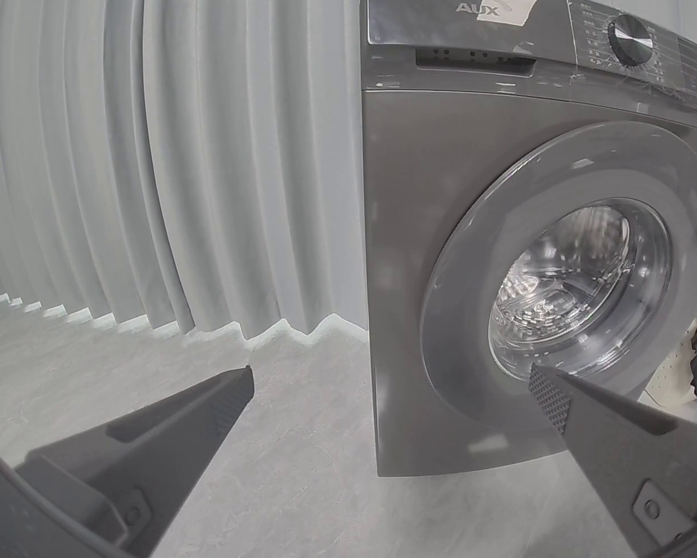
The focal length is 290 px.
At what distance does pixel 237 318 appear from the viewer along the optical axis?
102.1cm

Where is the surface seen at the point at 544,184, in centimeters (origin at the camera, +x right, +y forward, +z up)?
(19.3, 23.9, 8.7)

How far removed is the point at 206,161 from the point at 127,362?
75.8cm

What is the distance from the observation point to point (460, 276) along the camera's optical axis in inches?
11.63

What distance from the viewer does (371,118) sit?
25.3 cm

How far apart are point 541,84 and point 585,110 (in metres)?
0.063

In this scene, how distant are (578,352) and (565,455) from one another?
1.141 feet

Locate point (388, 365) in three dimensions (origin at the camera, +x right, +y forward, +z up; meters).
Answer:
(0.053, 0.408, -0.122)

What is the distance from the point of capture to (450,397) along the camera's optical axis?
0.392 metres

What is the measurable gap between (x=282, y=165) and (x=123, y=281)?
81.6 cm

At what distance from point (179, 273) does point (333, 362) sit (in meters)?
0.589

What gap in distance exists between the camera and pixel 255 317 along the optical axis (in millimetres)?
1031

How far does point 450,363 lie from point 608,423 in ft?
1.042

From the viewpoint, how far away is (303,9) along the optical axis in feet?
1.905

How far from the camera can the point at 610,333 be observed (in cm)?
39.0

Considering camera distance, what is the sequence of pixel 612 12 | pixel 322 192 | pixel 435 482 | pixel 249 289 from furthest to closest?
pixel 249 289 → pixel 322 192 → pixel 435 482 → pixel 612 12

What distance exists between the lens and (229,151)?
764 millimetres

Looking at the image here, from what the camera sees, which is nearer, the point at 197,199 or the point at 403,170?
the point at 403,170

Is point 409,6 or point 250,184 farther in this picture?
point 250,184

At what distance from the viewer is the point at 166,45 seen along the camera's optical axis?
602 mm

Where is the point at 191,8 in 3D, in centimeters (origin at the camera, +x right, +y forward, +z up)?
(-47.0, 54.9, 71.1)

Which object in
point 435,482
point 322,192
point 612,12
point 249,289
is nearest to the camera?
point 612,12

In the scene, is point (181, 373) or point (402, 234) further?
point (181, 373)
